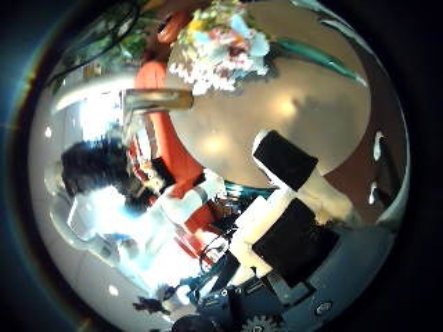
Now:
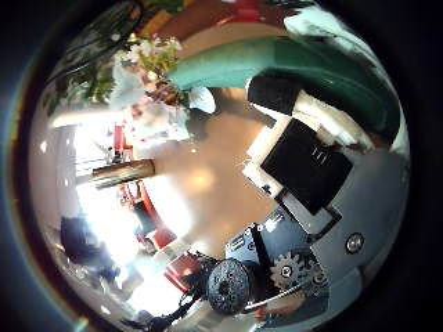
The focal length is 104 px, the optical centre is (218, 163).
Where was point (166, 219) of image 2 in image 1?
[201, 152]
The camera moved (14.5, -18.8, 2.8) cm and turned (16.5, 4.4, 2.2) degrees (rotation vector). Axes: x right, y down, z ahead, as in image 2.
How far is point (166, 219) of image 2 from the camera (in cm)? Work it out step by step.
Same point in image 1: (201, 152)
Lens distortion: too large to triangulate
Estimated depth ≈ 46.0 cm
